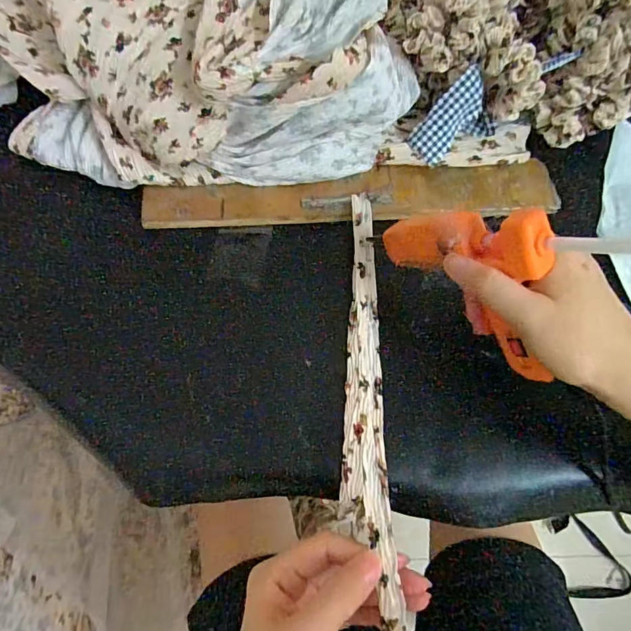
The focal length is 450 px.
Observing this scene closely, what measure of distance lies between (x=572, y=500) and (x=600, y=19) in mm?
408

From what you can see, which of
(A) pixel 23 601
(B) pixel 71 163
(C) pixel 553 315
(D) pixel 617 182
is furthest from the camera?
(A) pixel 23 601

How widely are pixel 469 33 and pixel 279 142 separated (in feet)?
0.576

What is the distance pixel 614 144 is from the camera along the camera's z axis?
44.2 centimetres

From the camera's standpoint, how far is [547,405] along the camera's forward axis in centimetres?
34.5

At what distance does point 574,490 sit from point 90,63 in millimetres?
477

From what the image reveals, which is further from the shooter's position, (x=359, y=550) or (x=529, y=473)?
(x=529, y=473)

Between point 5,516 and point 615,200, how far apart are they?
78.6 cm

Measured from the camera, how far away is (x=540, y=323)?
251 millimetres

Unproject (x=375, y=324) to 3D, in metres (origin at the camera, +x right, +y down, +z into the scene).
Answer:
(0.045, 0.007, 0.331)

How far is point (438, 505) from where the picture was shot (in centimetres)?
37.8

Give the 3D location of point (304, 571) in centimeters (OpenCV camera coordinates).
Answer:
(-0.7, 15.0, 26.3)

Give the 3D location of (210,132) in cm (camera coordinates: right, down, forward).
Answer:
(-8.3, -14.4, 35.2)

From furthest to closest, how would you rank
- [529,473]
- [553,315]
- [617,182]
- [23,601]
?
[23,601]
[617,182]
[529,473]
[553,315]

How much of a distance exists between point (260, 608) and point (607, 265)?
377 millimetres

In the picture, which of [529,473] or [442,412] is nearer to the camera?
[529,473]

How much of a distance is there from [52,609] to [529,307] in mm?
660

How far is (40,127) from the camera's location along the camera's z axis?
0.387 m

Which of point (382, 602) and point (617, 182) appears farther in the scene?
point (617, 182)

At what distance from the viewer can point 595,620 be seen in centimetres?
99.6

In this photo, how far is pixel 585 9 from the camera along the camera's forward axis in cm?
40.2

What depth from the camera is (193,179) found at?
38.6 centimetres

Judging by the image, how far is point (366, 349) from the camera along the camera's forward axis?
32.2 centimetres
